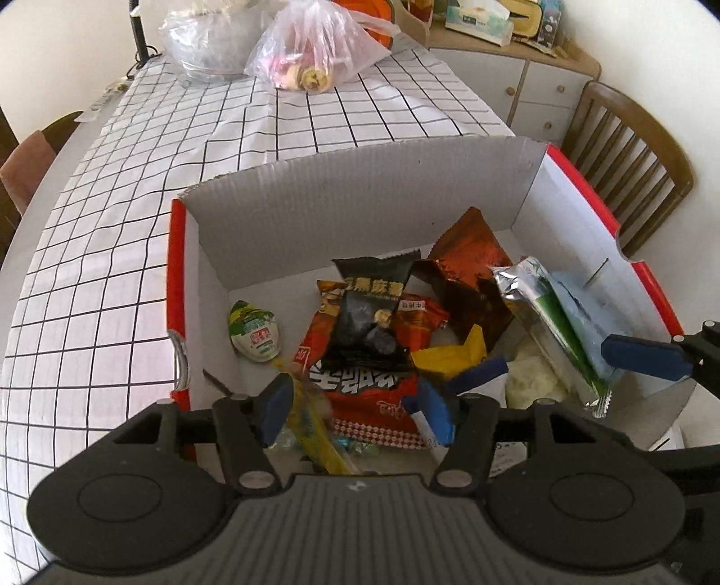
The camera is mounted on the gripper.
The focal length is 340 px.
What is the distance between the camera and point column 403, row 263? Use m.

0.203

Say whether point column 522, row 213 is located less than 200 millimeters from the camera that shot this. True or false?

false

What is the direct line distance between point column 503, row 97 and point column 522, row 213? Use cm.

66.0

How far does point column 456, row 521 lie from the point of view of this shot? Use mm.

47

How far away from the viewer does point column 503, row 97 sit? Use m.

0.705

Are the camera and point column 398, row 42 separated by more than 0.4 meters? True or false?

true

